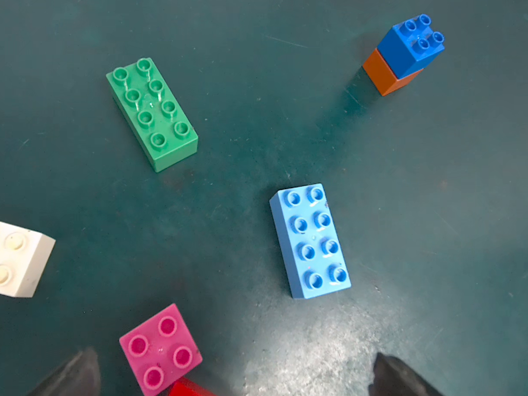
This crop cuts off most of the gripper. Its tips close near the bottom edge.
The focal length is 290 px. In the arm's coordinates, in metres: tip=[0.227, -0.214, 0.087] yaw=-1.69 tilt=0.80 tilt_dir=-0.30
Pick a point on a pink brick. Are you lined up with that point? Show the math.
Pink brick: pixel (161, 350)
Going straight down, the gripper lands at: (213, 347)
Gap right in the image ≈ -0.028 m
Gap up in the image ≈ 0.001 m
Image right, in the arm's axes = (cos(yaw), sin(yaw)) = (cos(-1.69), sin(-1.69)) = (-0.119, -0.993)
Image up, in the arm's axes = (-sin(yaw), cos(yaw)) = (0.993, -0.119)
Move = gap right * image right + gap up * image up = -0.028 * (-0.119, -0.993) + 0.001 * (0.993, -0.119) = (0.004, 0.028) m
Target = tip + move = (0.227, -0.214) + (0.004, 0.028) = (0.231, -0.186) m
Length of the move = sqrt(0.004^2 + 0.028^2) = 0.028 m
Lined up (within 0.02 m)? 0.028 >= 0.02, so no
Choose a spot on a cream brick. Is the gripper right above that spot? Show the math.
Cream brick: pixel (2, 256)
Going straight down, the gripper lands at: (213, 347)
Gap right in the image ≈ -0.108 m
Gap up in the image ≈ 0.043 m
Image right, in the arm's axes = (cos(yaw), sin(yaw)) = (cos(-1.69), sin(-1.69)) = (-0.119, -0.993)
Image up, in the arm's axes = (-sin(yaw), cos(yaw)) = (0.993, -0.119)
Move = gap right * image right + gap up * image up = -0.108 * (-0.119, -0.993) + 0.043 * (0.993, -0.119) = (0.056, 0.102) m
Target = tip + move = (0.227, -0.214) + (0.056, 0.102) = (0.283, -0.112) m
Length of the move = sqrt(0.056^2 + 0.102^2) = 0.116 m
Lined up (within 0.02 m)? 0.116 >= 0.02, so no
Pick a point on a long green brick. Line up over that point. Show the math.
Long green brick: pixel (153, 113)
Going straight down, the gripper lands at: (213, 347)
Gap right in the image ≈ -0.041 m
Gap up in the image ≈ 0.126 m
Image right, in the arm's axes = (cos(yaw), sin(yaw)) = (cos(-1.69), sin(-1.69)) = (-0.119, -0.993)
Image up, in the arm's axes = (-sin(yaw), cos(yaw)) = (0.993, -0.119)
Move = gap right * image right + gap up * image up = -0.041 * (-0.119, -0.993) + 0.126 * (0.993, -0.119) = (0.130, 0.026) m
Target = tip + move = (0.227, -0.214) + (0.130, 0.026) = (0.357, -0.188) m
Length of the move = sqrt(0.130^2 + 0.026^2) = 0.133 m
Already lined up (within 0.02 m)? 0.133 >= 0.02, so no
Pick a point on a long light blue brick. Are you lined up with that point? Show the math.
Long light blue brick: pixel (310, 240)
Going straight down, the gripper lands at: (213, 347)
Gap right in the image ≈ 0.055 m
Gap up in the image ≈ 0.057 m
Image right, in the arm's axes = (cos(yaw), sin(yaw)) = (cos(-1.69), sin(-1.69)) = (-0.119, -0.993)
Image up, in the arm's axes = (-sin(yaw), cos(yaw)) = (0.993, -0.119)
Move = gap right * image right + gap up * image up = 0.055 * (-0.119, -0.993) + 0.057 * (0.993, -0.119) = (0.050, -0.061) m
Target = tip + move = (0.227, -0.214) + (0.050, -0.061) = (0.277, -0.275) m
Length of the move = sqrt(0.050^2 + (-0.061)^2) = 0.079 m
Lined up (within 0.02 m)? 0.079 >= 0.02, so no
